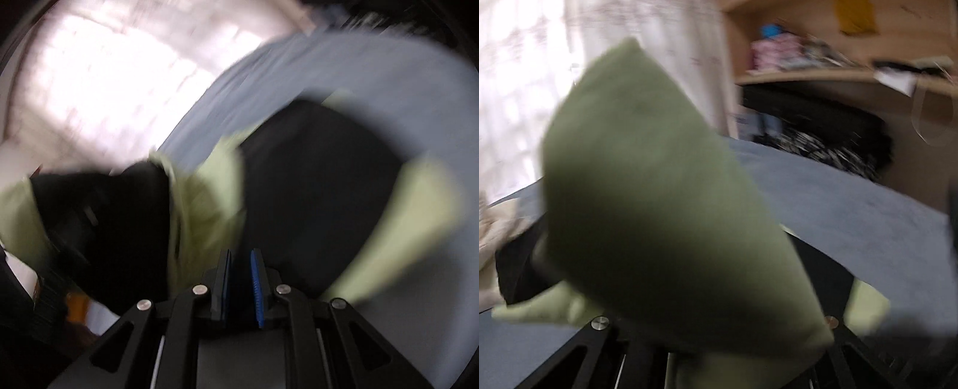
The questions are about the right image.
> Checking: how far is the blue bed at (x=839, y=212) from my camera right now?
13.6 inches.
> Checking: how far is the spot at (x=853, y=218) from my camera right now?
12.8 inches.
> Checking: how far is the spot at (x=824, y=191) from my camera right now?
16.3 inches.
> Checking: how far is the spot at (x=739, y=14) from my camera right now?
39.2 inches.
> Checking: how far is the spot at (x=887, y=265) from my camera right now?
8.6 inches.
